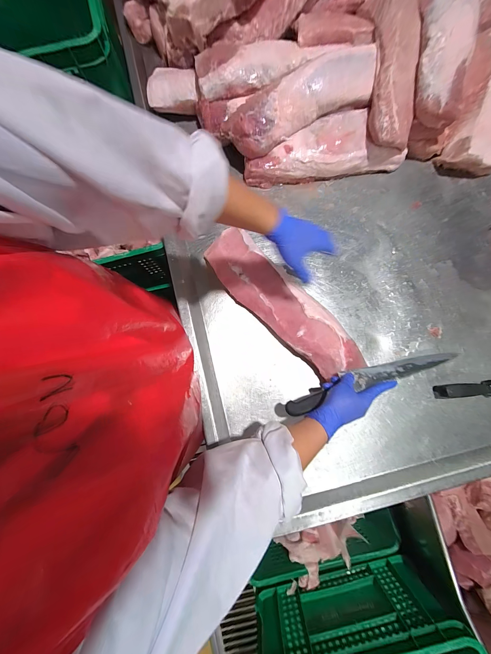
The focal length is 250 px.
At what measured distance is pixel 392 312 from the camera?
2.013 feet

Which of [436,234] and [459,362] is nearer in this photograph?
[459,362]

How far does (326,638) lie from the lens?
63.8 centimetres

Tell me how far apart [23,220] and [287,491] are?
0.427 metres

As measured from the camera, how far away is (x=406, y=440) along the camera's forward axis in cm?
54.4

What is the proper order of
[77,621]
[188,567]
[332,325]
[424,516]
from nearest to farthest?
[77,621], [188,567], [332,325], [424,516]

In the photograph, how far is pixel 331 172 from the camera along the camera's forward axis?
673mm

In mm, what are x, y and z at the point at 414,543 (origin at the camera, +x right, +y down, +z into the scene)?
(566, 723, 823)

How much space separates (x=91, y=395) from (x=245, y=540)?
258 mm

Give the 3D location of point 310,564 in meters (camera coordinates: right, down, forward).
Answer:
(0.215, 0.789, 0.819)

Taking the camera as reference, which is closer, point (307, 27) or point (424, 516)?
point (307, 27)

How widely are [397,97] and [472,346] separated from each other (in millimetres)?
634

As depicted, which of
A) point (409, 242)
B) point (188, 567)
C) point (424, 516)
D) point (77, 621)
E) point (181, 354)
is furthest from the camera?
point (424, 516)

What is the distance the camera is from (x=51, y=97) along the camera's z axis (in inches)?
7.81

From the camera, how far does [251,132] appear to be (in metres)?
0.603

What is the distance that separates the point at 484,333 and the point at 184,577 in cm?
76.3

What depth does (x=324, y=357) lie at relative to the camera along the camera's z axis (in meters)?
0.540

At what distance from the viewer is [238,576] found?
284mm

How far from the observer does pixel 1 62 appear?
182mm

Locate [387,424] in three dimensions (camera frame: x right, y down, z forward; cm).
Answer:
(31.7, 21.9, 55.2)

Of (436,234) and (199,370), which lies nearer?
(199,370)

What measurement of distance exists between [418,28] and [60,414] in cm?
106.3

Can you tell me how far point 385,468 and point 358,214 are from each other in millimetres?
631
